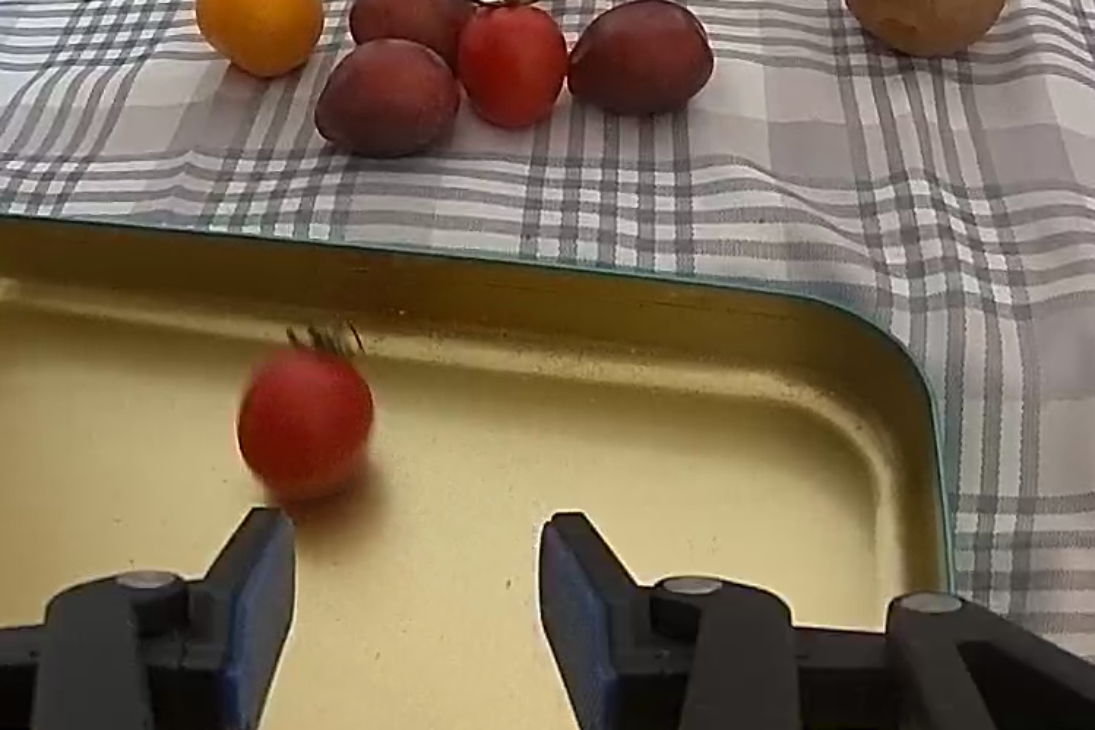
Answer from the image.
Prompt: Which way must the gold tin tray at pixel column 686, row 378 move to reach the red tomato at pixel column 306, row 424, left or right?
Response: left

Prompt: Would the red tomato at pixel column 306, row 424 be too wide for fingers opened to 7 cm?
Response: No

